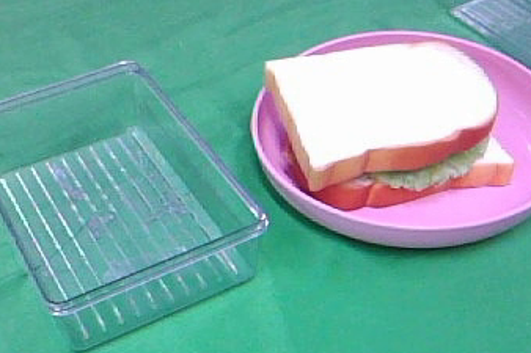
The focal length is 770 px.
Suppose someone pokes the white bread slice at x=379, y=107 so it slides right in the picture; does it go away from the centre or toward the centre of the frame? away from the centre
The white bread slice at x=379, y=107 sits toward which compass direction, west or east, if this photo was taken with the camera level and looking south? west
